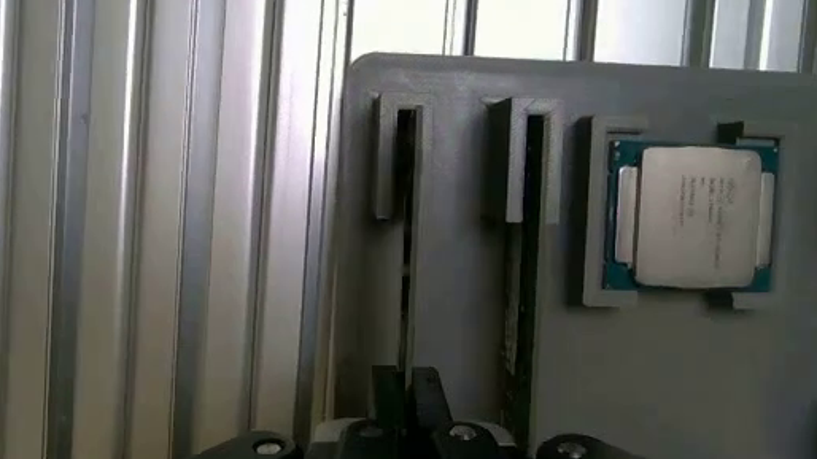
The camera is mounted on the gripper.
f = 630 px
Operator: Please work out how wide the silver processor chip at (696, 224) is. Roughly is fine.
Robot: Just about 4 centimeters.
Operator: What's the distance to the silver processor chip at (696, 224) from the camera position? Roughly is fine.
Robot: Maybe 18 centimeters.
